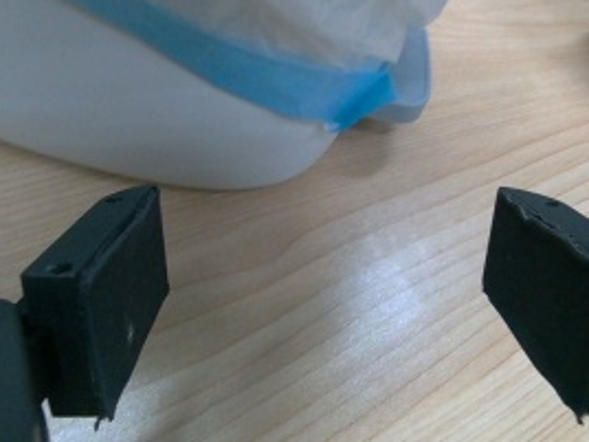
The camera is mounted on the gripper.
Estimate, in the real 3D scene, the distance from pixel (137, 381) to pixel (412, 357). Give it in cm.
about 8.9 centimetres
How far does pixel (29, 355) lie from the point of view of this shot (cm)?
about 6.7 centimetres
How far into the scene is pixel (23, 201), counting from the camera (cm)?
about 16.4 centimetres
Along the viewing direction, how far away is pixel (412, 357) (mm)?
about 161 millimetres
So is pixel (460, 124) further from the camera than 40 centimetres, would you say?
no
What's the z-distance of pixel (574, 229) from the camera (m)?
about 0.085 metres
